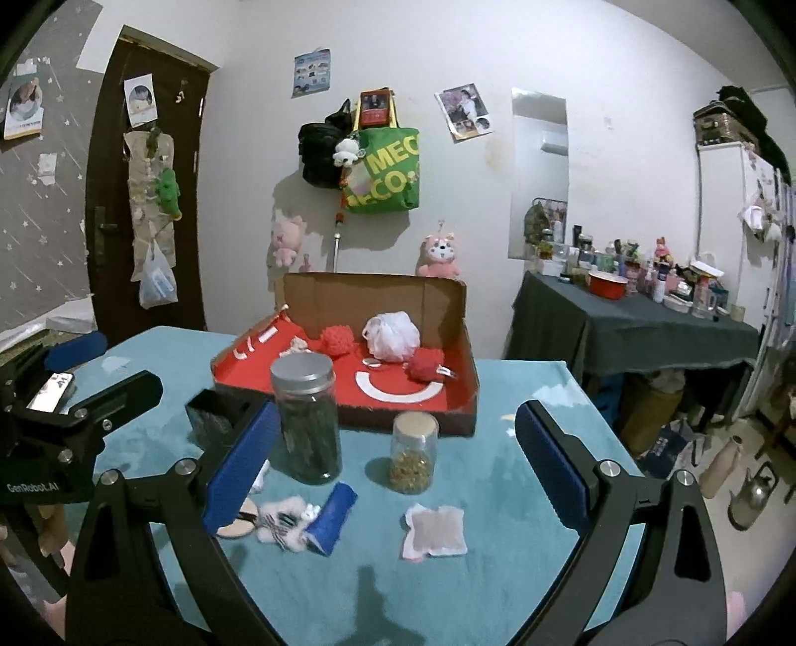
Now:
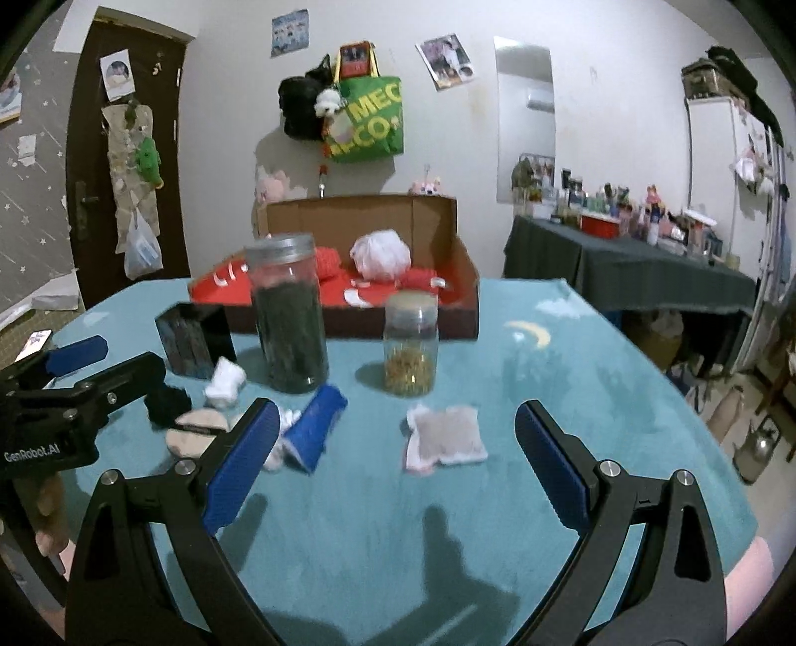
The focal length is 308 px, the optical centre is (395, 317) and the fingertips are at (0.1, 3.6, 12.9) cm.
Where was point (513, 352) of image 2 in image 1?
[503, 450]
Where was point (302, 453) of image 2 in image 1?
[322, 544]
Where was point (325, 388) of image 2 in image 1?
[339, 486]
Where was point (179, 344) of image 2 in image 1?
[208, 430]
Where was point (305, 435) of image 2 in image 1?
[324, 531]
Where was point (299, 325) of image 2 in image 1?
[319, 436]
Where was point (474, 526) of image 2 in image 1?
[451, 605]
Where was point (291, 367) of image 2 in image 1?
[310, 463]
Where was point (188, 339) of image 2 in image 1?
[217, 429]
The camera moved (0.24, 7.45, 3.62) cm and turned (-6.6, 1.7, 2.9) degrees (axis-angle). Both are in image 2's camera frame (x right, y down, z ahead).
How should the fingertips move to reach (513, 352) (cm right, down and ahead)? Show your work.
Same point in image 1: (503, 450)
Lens distortion: too large to triangulate
Depth by eye ≈ 30.3 cm
Right of the camera ≈ 12.3 cm
Down from the camera ≈ 3.7 cm
From the fingertips = (right, down, depth) - fingertips = (12.3, 3.7, 30.3) - (0.1, 3.6, 12.9) = (12.2, 0.1, 17.4) cm
Between the fingers? no
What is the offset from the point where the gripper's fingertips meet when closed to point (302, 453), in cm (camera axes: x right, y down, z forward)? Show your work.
Same point in image 1: (322, 544)
Lens distortion: too large to triangulate
Depth by eye ≈ 16.8 cm
Right of the camera ≈ -5.7 cm
Down from the camera ≈ 8.3 cm
From the fingertips = (right, down, depth) - fingertips = (-5.7, 8.3, 16.8) - (0.1, 3.6, 12.9) = (-5.8, 4.7, 3.9) cm
Between the fingers? no
